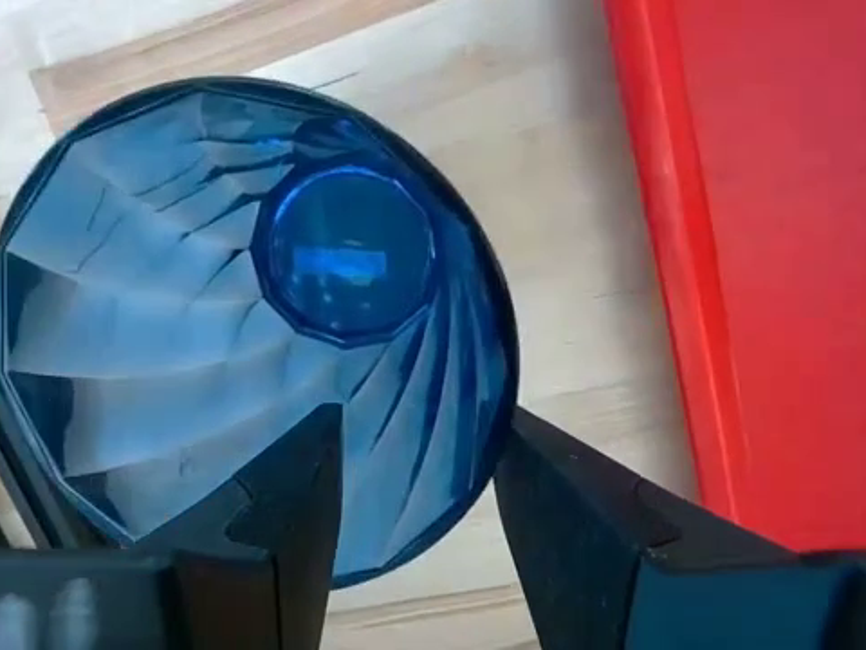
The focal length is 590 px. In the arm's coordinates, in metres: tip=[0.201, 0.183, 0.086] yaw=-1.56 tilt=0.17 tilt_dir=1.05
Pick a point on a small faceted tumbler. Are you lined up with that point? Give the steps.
Small faceted tumbler: pixel (248, 277)
Where the gripper would land: (424, 432)
Offset right in the picture ≈ -0.035 m
Offset up in the picture ≈ 0.027 m
Picture right, in the arm's axes = (cos(yaw), sin(yaw)) = (cos(-1.56), sin(-1.56)) = (0.011, -1.000)
Picture up, in the arm's axes = (-sin(yaw), cos(yaw)) = (1.000, 0.011)
Move = offset right * picture right + offset up * picture up = -0.035 * (0.011, -1.000) + 0.027 * (1.000, 0.011) = (0.027, 0.035) m
Target = tip + move = (0.201, 0.183) + (0.027, 0.035) = (0.228, 0.218) m
Length of the move = sqrt(0.027^2 + 0.035^2) = 0.044 m
Lined up (within 0.02 m)? 0.044 >= 0.02, so no
